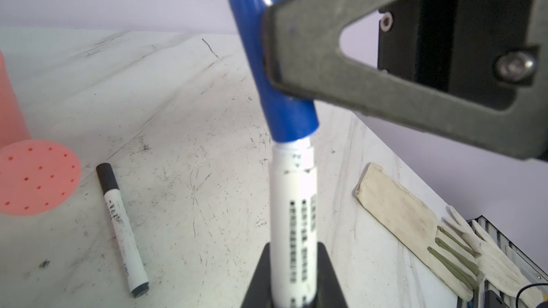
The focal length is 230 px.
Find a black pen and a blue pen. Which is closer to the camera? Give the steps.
Black pen: pixel (120, 226), depth ≈ 22.3 cm
Blue pen: pixel (294, 202), depth ≈ 5.6 cm
Depths: 5.6 < 22.3
Closer: blue pen
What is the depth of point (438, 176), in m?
0.60
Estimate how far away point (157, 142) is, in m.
0.31
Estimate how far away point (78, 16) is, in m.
0.37
